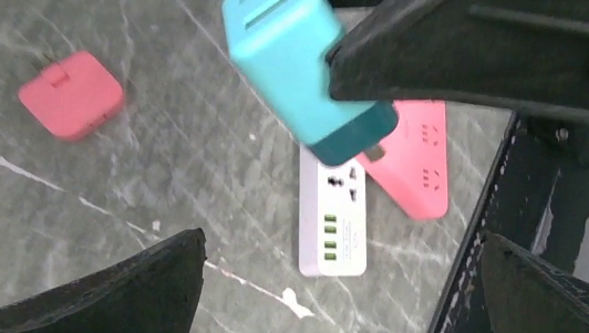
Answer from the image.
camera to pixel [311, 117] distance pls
12.4 cm
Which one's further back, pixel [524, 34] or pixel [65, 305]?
pixel [524, 34]
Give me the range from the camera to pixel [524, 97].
11.9 cm
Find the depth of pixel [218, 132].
44.1 cm
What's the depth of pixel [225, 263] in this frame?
41.5 cm
